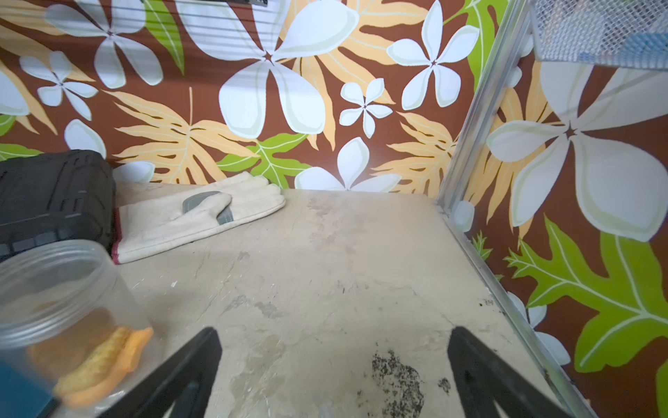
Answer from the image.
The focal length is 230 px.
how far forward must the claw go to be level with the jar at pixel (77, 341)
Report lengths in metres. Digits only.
0.036
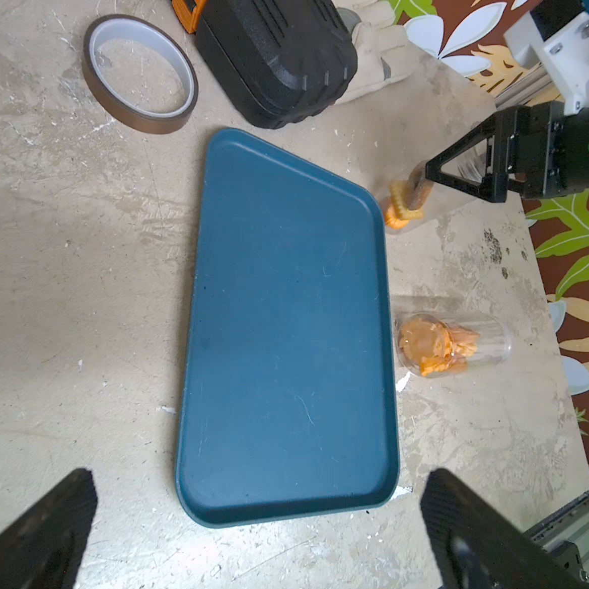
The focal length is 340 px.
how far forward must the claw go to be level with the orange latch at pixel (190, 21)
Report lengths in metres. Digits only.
0.322
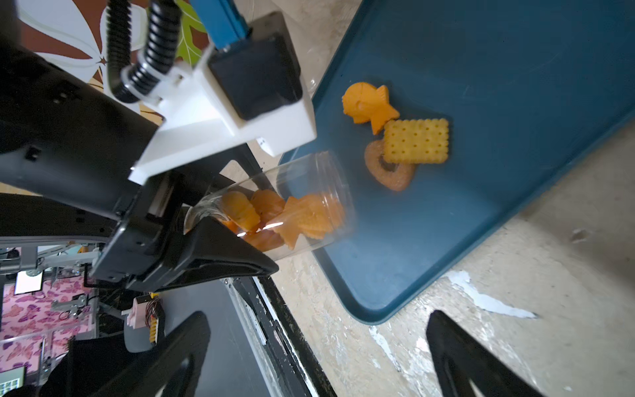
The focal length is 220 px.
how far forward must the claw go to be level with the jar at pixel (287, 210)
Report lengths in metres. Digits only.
0.081
